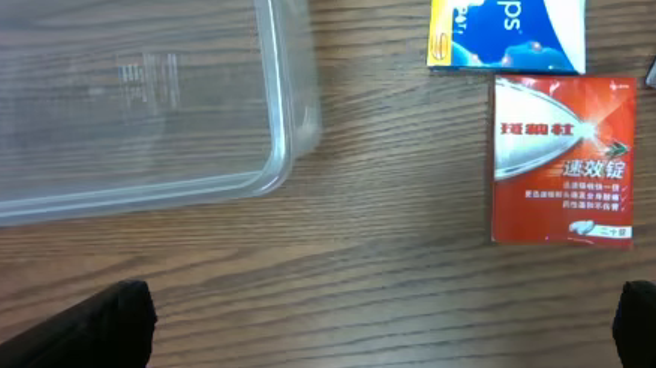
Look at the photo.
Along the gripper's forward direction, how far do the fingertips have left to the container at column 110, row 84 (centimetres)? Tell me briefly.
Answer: Approximately 23.0 cm.
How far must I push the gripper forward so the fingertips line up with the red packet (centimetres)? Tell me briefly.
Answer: 15.1 cm more.
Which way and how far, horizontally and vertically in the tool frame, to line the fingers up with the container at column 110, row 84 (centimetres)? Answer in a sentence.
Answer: Move 17.9 cm left and 3.4 cm down.
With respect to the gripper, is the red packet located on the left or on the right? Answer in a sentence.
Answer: For the red packet, it's right.
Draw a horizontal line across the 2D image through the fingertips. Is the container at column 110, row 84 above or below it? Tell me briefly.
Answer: In the 2D image, the container at column 110, row 84 is above the fingertips.
